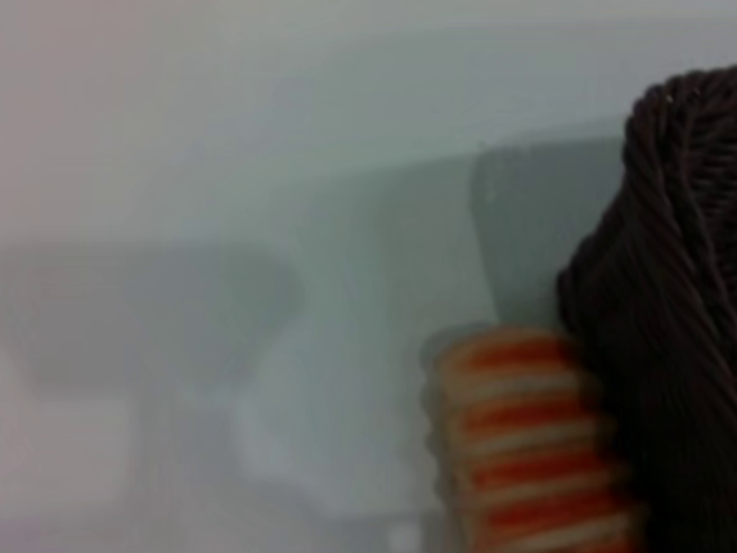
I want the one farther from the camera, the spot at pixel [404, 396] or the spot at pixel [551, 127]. spot at pixel [551, 127]
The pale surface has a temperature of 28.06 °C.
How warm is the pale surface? 28.06 °C
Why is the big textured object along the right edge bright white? It isn't white; the textured object along the right edge is very dark brown or black.
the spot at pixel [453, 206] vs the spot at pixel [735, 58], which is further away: spot at pixel [735, 58]
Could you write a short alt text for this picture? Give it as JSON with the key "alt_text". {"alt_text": "A blurry close-up of a striped, ridged item beside a dark textured object, against a pale surface with soft grey shadows."}
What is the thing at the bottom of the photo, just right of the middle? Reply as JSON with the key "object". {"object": "a ridged item with orange-red and pale tan stripes"}
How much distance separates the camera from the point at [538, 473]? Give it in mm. 246
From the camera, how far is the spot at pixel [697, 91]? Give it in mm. 234
